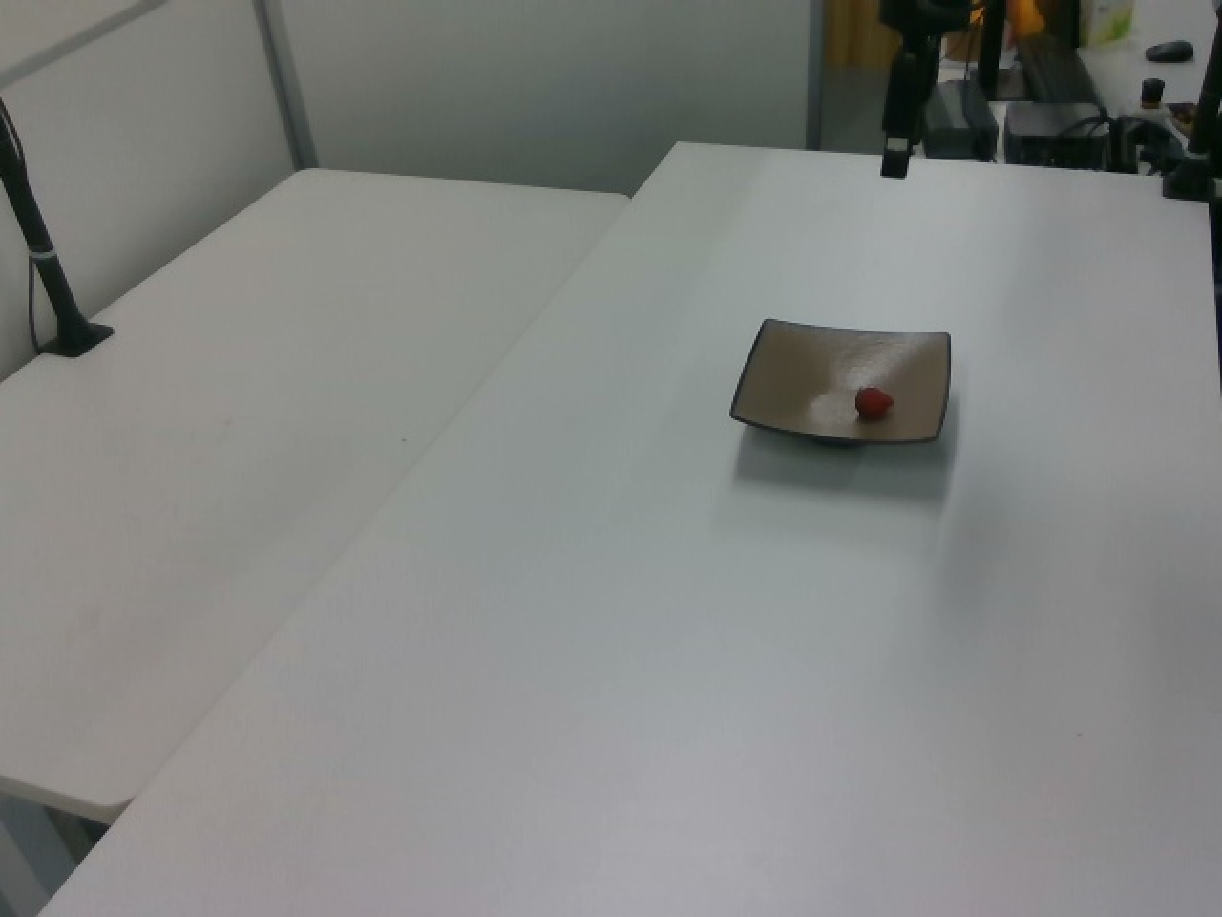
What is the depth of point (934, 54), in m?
0.979
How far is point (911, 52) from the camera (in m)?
0.943
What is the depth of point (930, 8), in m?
0.921
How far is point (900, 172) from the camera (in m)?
0.978
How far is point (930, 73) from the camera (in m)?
0.957
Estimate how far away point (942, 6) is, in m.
0.920
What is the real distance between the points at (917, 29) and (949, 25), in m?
0.026
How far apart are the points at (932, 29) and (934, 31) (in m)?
0.002
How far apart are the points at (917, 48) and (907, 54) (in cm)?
0.9
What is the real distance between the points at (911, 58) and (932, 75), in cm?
4.4
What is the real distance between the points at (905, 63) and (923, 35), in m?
0.035
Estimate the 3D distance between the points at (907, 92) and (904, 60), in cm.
2.5
